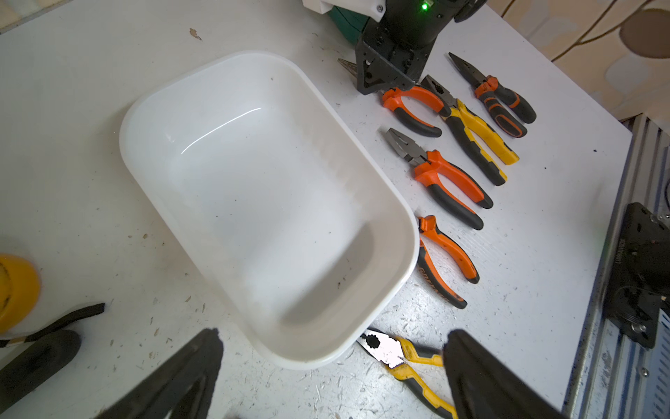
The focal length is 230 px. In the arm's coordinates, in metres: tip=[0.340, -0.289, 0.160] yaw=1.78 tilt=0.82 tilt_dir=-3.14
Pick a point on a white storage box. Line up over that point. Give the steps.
White storage box: at (253, 181)
Where the gripper would land: (303, 311)
Error right in the picture ~ -0.059 m
Error up in the picture ~ 0.123 m
Picture right, in the arm's axes = (cos(yaw), sin(yaw)) = (cos(1.78), sin(1.78)) = (-0.208, 0.978)
Picture up, in the arm's axes = (-sin(yaw), cos(yaw)) = (-0.978, -0.208)
Move = error right * picture right + error up * picture up = -0.059 * (-0.208, 0.978) + 0.123 * (-0.978, -0.208) = (-0.108, -0.083) m
New position = tip + move = (0.340, -0.289) + (-0.108, -0.083) = (0.232, -0.372) m
Length of the move = sqrt((-0.108)**2 + (-0.083)**2) = 0.136 m
Lined up already (within 0.02 m)? 0.136 >= 0.02, so no
